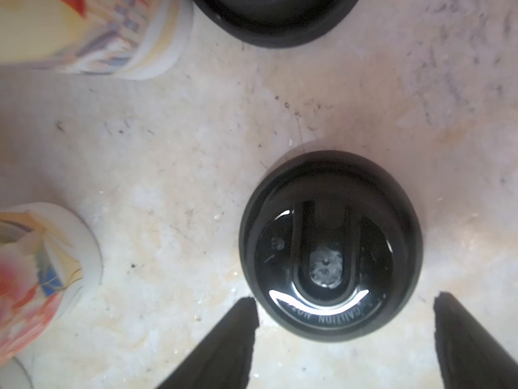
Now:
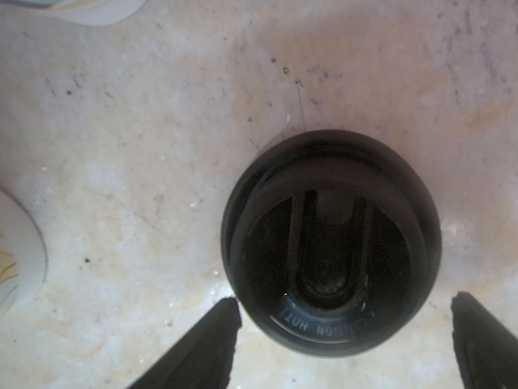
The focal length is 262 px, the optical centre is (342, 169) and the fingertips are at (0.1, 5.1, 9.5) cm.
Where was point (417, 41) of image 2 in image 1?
[391, 75]
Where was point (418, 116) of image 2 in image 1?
[397, 135]
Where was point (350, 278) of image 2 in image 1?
[345, 274]
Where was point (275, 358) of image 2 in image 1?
[287, 348]
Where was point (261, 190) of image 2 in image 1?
[269, 203]
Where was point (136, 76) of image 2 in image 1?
[171, 116]
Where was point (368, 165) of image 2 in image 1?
[356, 179]
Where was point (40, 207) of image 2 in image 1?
[98, 223]
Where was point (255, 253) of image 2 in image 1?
[266, 256]
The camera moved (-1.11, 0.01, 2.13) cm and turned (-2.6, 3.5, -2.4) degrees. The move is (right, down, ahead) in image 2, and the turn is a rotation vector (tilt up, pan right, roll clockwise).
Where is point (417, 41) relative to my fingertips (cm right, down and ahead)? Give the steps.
Match in image 1: (391, 75)
Lens distortion: small
Without the rotation = (391, 75) rotated by (2.6, -3.5, 2.4) degrees = (379, 64)
Shift in x = 379 − 417 = -38 px
Pixels from centre = 379 − 342 = 37 px
Depth = (focal length × move right − pixels from centre × move ahead) / shift = (262 × (-1.11) − 37 × 2.13) / (-38) = (-290.82 − 78.81) / (-38) = -369.63 / (-38) = 9.7 cm
Right of the camera ≈ 2.8 cm
Down from the camera ≈ -4.4 cm
Offset = (right, down, depth) − fingertips = (2.8, -4.4, 9.7) − (0.1, 5.1, 9.5) = (2.7, -9.5, 0.2) cm
Between the fingers? no
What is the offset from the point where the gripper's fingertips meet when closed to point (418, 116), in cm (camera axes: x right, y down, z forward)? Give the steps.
Match in image 1: (397, 135)
Lens distortion: small
Without the rotation = (397, 135) rotated by (2.6, -3.5, 2.4) degrees = (382, 125)
Shift in x = 382 − 418 = -36 px
Pixels from centre = 382 − 342 = 40 px
Depth = (focal length × move right − pixels from centre × move ahead) / shift = (262 × (-1.11) − 40 × 2.13) / (-36) = (-290.82 − 85.2) / (-36) = -376.02 / (-36) = 10.4 cm
Right of the camera ≈ 3.0 cm
Down from the camera ≈ -1.9 cm
Offset = (right, down, depth) − fingertips = (3.0, -1.9, 10.4) − (0.1, 5.1, 9.5) = (2.9, -7.0, 0.9) cm
Between the fingers? no
